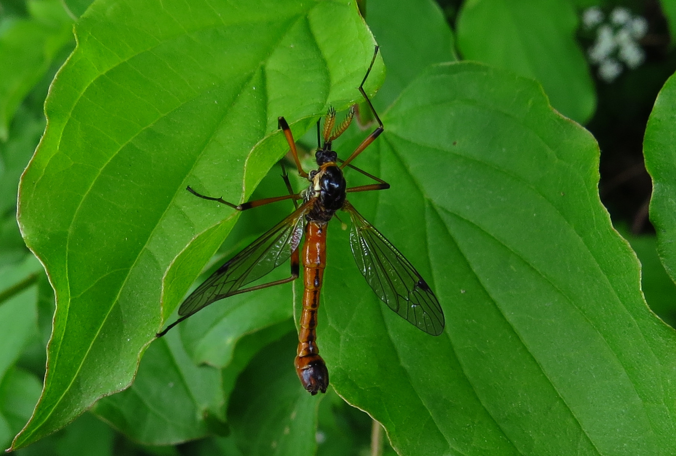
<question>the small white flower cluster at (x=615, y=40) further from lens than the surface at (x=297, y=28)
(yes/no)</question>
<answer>Yes</answer>
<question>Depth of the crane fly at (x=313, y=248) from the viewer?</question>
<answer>The camera is 6.2 centimeters from the crane fly at (x=313, y=248).</answer>
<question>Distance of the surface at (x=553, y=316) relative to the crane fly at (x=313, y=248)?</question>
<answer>That's roughly 2.0 centimeters.</answer>
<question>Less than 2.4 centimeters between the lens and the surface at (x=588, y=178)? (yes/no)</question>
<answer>No</answer>
